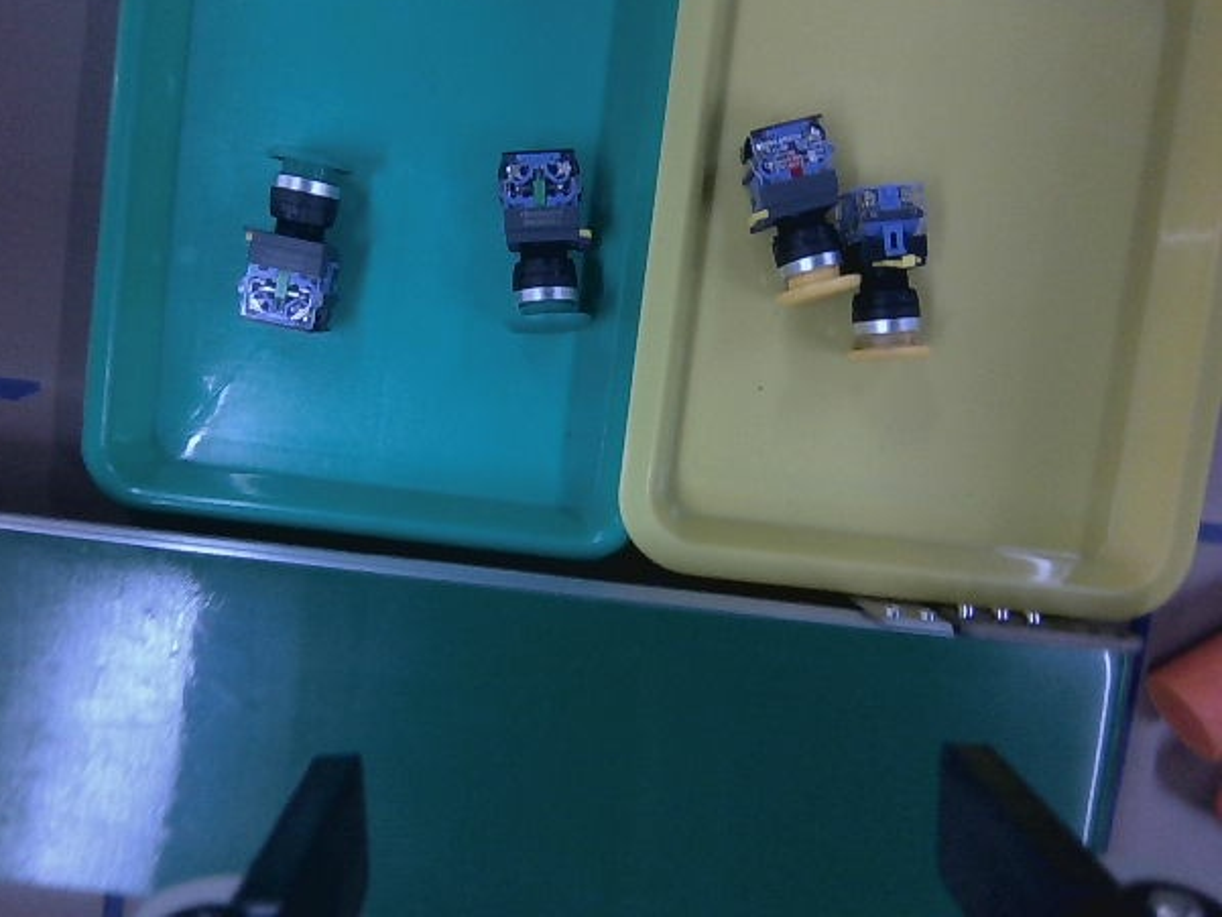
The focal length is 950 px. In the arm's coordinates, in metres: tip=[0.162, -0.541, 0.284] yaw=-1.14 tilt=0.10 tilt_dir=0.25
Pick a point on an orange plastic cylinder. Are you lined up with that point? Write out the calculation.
Orange plastic cylinder: pixel (1188, 682)
Spot straight below the gripper: (594, 550)
Gap right in the picture ≈ 0.275 m
Gap up in the picture ≈ -0.068 m
Picture right, in the arm's axes = (cos(yaw), sin(yaw)) = (cos(-1.14), sin(-1.14)) = (0.418, -0.909)
Picture up, in the arm's axes = (-sin(yaw), cos(yaw)) = (0.909, 0.418)
Move = gap right * picture right + gap up * picture up = 0.275 * (0.418, -0.909) + (-0.068) * (0.909, 0.418) = (0.053, -0.278) m
Goal = tip + move = (0.162, -0.541) + (0.053, -0.278) = (0.215, -0.819) m
Length of the move = sqrt(0.053^2 + (-0.278)^2) = 0.283 m
Lined up (within 0.02 m)? 0.283 >= 0.02, so no
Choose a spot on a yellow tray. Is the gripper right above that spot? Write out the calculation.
Yellow tray: pixel (1021, 468)
Spot straight below the gripper: (594, 550)
Gap right in the picture ≈ 0.205 m
Gap up in the picture ≈ 0.031 m
Picture right, in the arm's axes = (cos(yaw), sin(yaw)) = (cos(-1.14), sin(-1.14)) = (0.418, -0.909)
Picture up, in the arm's axes = (-sin(yaw), cos(yaw)) = (0.909, 0.418)
Move = gap right * picture right + gap up * picture up = 0.205 * (0.418, -0.909) + 0.031 * (0.909, 0.418) = (0.114, -0.173) m
Goal = tip + move = (0.162, -0.541) + (0.114, -0.173) = (0.276, -0.714) m
Length of the move = sqrt(0.114^2 + (-0.173)^2) = 0.207 m
Lined up (within 0.02 m)? 0.207 >= 0.02, so no
